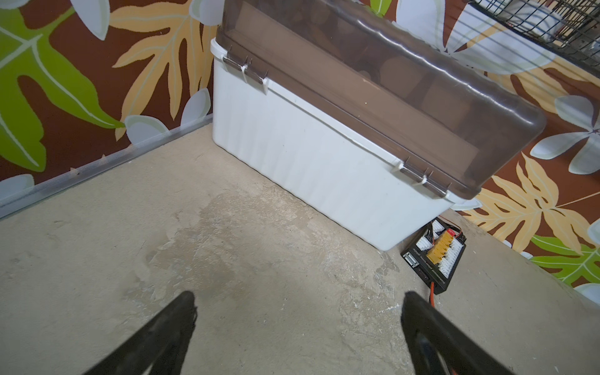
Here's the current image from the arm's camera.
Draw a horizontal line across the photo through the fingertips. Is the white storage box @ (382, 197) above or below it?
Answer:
In the photo, the white storage box @ (382, 197) is above the fingertips.
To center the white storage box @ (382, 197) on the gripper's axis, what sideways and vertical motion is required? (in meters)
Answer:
Shift 0.102m right and 0.036m down.
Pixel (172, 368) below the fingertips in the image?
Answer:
Yes.
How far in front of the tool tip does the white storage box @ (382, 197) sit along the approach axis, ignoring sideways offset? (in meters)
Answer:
About 0.155m.
